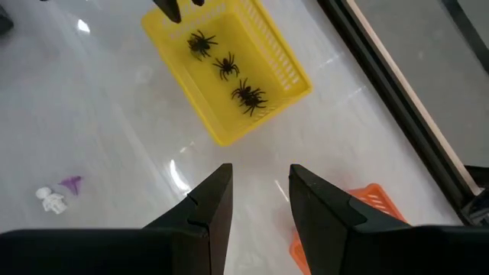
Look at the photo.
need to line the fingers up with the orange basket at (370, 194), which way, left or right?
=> Right
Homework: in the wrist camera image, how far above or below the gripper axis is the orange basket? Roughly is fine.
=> 0.10 metres down
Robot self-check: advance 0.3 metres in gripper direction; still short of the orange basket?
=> No
